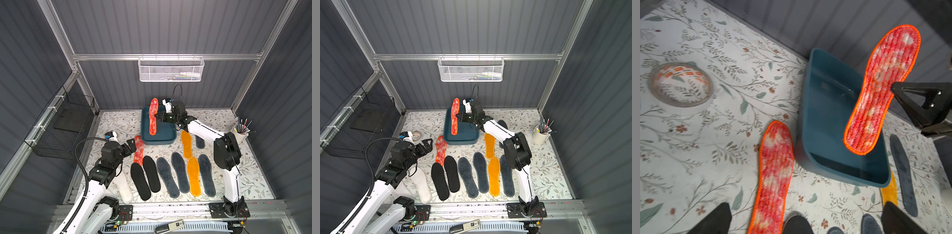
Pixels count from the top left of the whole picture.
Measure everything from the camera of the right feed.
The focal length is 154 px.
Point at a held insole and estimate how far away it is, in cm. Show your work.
Pixel: (880, 90)
Opposite edges: (849, 149), (909, 24)
Size in the image = √((909 − 849)² + (149 − 24)²) = 139 px
True size ≈ 23.0 cm
Distance = focal length × true size ÷ size in the image = 154 × 23.0 ÷ 139 = 25.5 cm
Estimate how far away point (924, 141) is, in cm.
71.1
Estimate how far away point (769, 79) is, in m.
0.40
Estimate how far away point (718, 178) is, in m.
0.25
